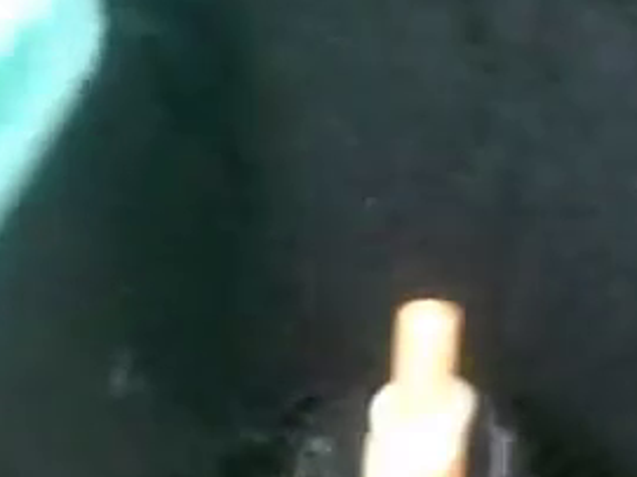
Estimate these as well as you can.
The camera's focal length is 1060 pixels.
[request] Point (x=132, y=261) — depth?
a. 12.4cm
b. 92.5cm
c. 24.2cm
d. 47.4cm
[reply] a.
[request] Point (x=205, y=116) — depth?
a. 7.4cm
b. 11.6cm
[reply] b.
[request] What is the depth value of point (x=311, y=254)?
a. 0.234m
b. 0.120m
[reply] b.
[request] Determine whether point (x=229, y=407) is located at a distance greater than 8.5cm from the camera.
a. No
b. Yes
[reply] b.
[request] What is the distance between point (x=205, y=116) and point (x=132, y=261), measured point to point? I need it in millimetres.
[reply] 20mm.
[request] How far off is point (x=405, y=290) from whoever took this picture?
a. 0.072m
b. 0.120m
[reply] b.
